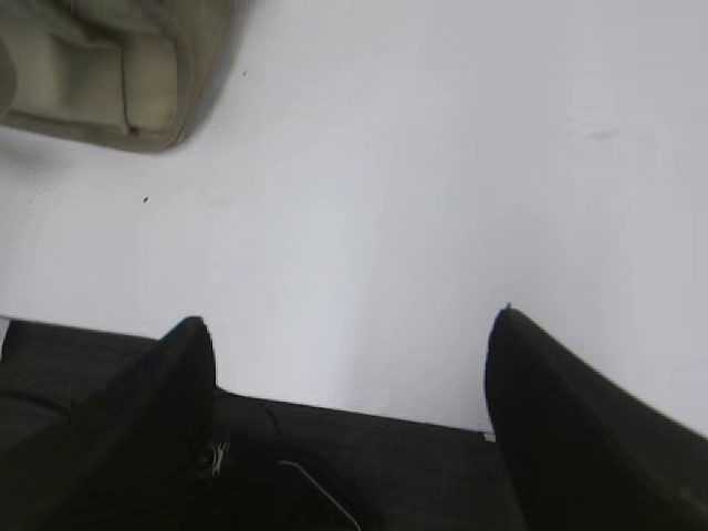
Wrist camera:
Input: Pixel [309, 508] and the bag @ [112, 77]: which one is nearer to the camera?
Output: The bag @ [112, 77].
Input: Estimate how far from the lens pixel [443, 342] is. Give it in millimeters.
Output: Maybe 252 millimeters.
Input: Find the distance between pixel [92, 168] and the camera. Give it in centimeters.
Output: Pixel [92, 168] sits about 29.0 centimeters away.
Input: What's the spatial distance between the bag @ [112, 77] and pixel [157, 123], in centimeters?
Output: About 2.8 centimeters apart.
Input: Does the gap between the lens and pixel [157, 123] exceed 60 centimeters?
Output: No
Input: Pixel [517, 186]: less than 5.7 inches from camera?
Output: No
